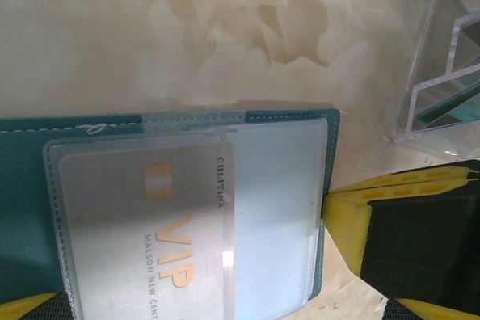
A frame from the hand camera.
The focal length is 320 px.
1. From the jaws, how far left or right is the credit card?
Left 2.9 cm
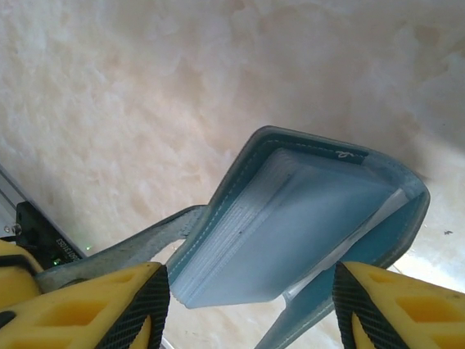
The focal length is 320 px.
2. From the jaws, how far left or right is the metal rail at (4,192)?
Left 30.8 cm
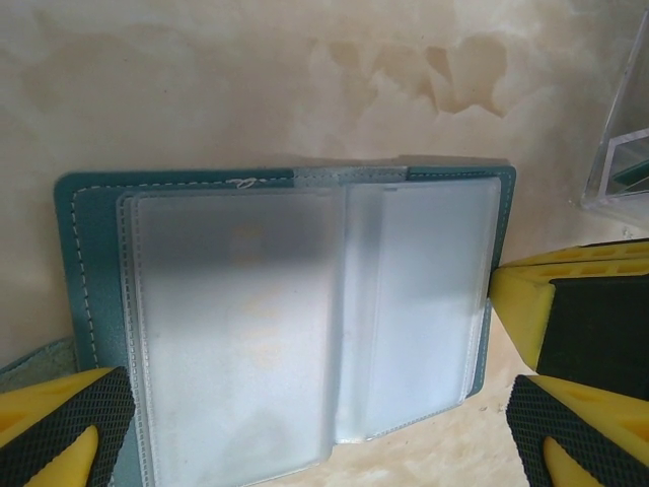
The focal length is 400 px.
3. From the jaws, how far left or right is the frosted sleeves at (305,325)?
Left 0.5 cm
